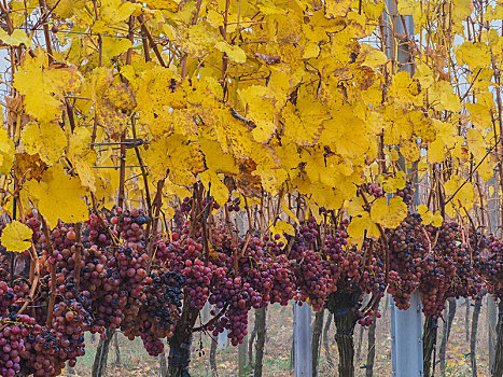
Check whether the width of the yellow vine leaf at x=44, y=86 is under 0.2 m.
Yep.
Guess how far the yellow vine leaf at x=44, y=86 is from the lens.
1.29 m.
